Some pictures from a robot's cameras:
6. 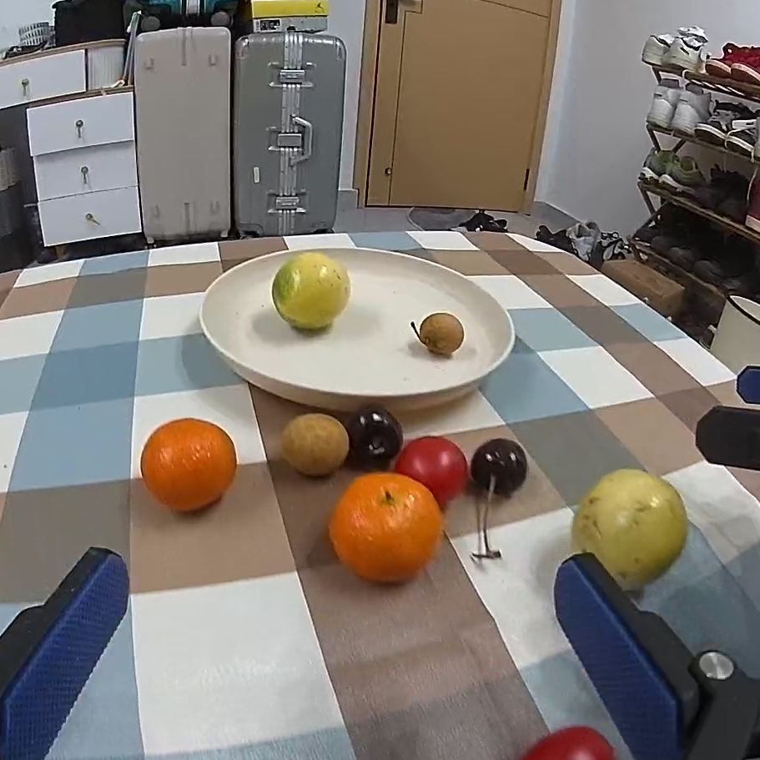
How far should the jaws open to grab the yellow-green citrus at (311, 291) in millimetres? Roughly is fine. Around 57 millimetres
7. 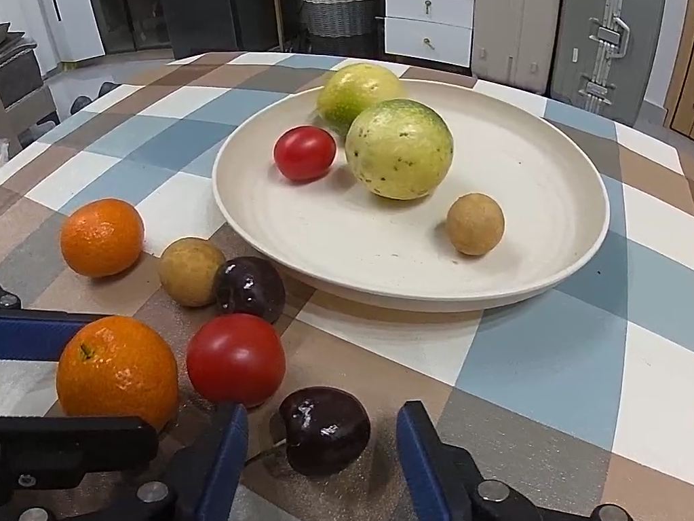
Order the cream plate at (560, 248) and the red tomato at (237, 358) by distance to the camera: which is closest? The red tomato
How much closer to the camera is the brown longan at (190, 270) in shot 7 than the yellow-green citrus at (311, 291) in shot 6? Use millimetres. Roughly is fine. 187 millimetres
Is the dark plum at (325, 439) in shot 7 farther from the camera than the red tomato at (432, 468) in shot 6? No
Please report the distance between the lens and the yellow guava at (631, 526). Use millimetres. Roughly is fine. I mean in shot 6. Around 188 millimetres
